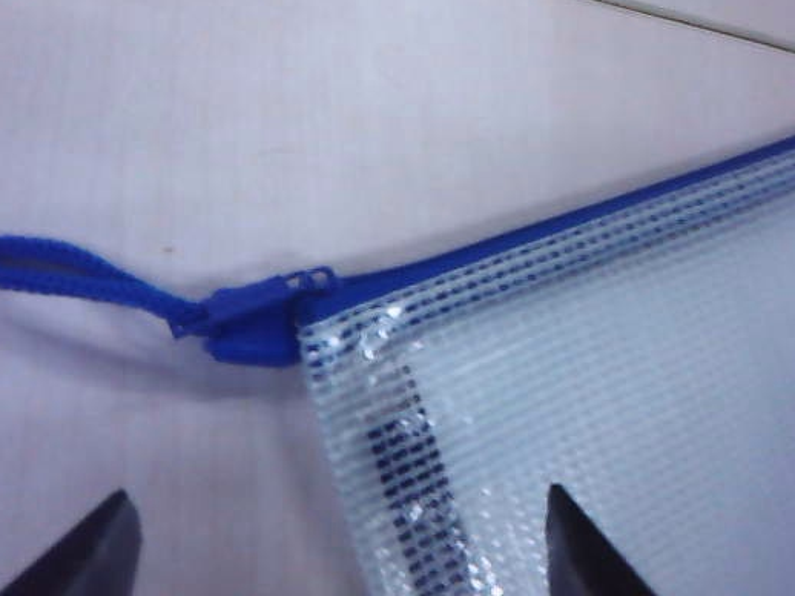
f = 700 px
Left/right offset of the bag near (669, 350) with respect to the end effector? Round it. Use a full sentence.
The lateral move that lines the hand up with the bag near (669, 350) is 7 cm to the right.
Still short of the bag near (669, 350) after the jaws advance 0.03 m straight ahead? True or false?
True.
